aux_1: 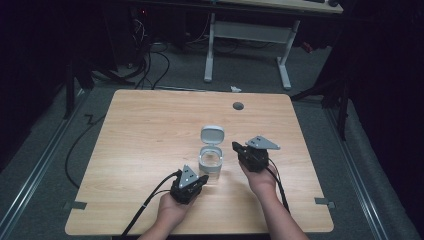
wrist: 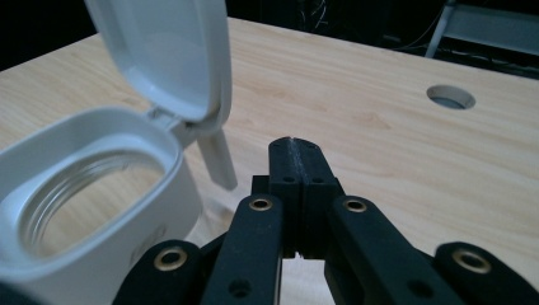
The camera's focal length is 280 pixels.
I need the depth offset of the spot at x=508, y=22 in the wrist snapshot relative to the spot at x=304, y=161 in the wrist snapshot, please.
1025mm
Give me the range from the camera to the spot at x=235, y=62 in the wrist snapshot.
397mm
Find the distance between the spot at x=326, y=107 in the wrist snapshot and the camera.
315mm
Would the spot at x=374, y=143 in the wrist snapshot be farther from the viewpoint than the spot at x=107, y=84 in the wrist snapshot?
no
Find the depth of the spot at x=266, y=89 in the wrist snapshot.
345mm
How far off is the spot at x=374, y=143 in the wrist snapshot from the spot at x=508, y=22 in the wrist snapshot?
1323mm
